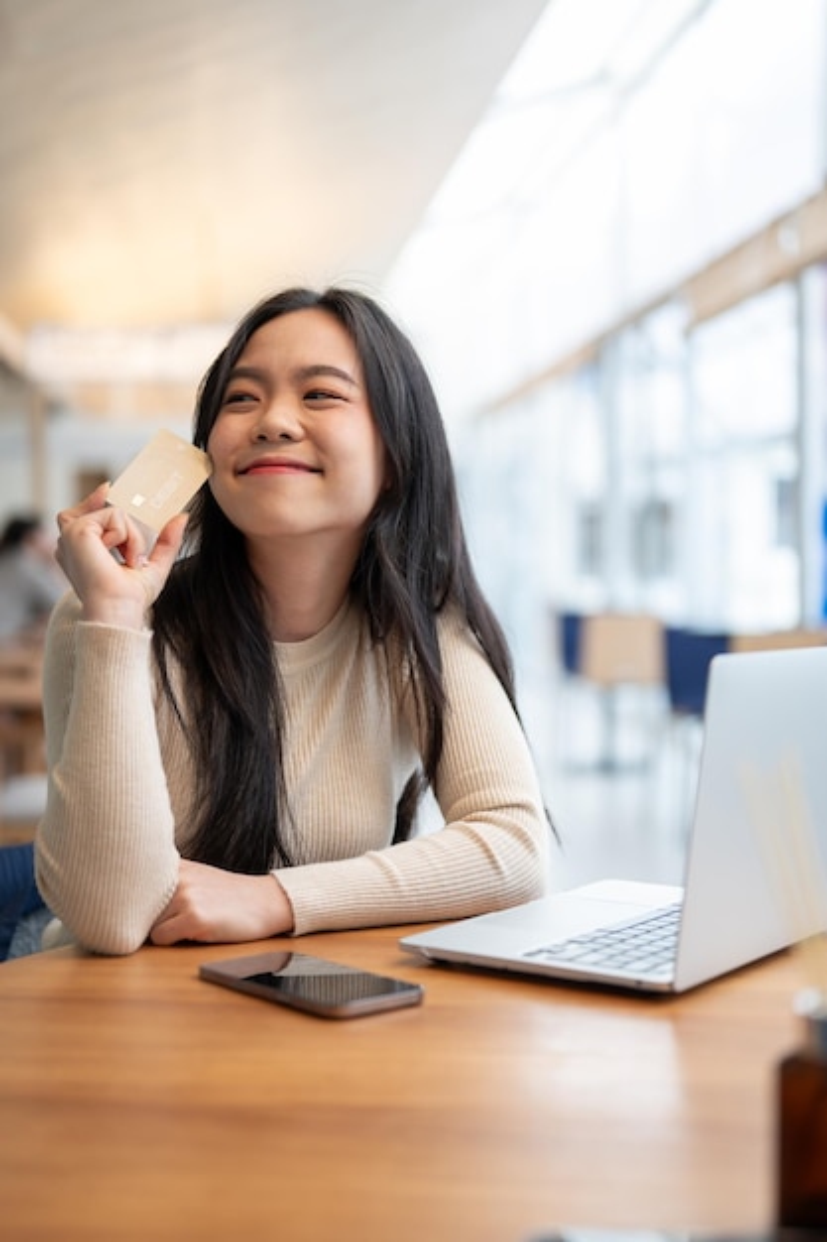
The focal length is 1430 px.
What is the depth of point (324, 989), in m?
1.09
